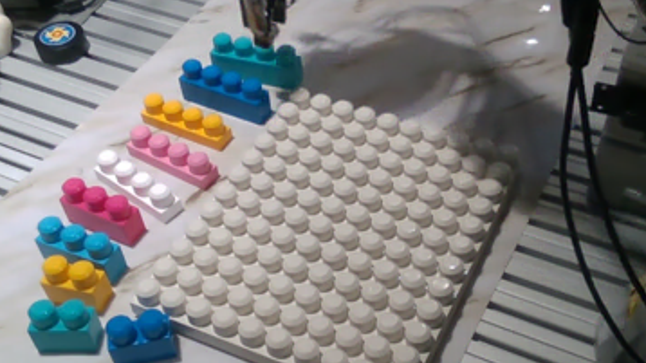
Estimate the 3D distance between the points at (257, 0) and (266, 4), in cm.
4.7
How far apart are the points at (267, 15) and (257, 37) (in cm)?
3.8
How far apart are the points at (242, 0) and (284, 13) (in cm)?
12.4
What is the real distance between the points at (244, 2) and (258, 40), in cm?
8.1
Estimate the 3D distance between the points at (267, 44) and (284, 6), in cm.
6.3
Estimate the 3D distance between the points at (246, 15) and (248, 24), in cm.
1.8
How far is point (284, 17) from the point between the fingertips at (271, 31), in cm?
2.9
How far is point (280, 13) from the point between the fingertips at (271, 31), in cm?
3.0
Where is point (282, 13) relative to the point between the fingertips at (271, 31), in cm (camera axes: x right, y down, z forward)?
1.4, -2.6, 0.8
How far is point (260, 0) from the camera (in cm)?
98.1
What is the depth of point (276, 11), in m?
1.100
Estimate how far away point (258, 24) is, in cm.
101.0
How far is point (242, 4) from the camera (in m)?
0.988
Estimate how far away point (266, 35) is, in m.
1.055
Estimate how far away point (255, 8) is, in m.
0.986
